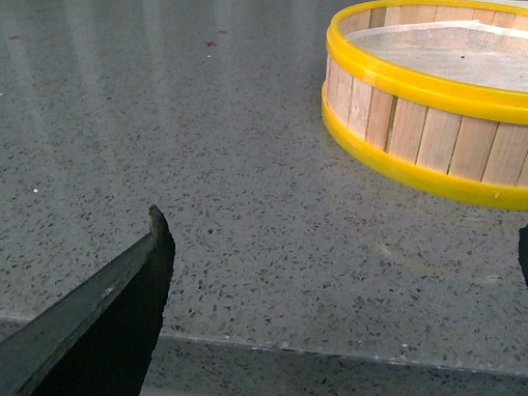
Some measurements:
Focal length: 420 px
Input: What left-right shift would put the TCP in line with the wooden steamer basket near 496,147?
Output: About 4in to the right.
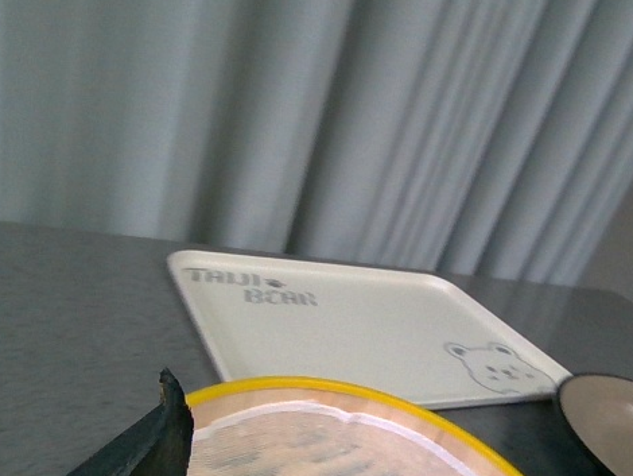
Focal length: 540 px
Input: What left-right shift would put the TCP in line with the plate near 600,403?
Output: About 8in to the right.
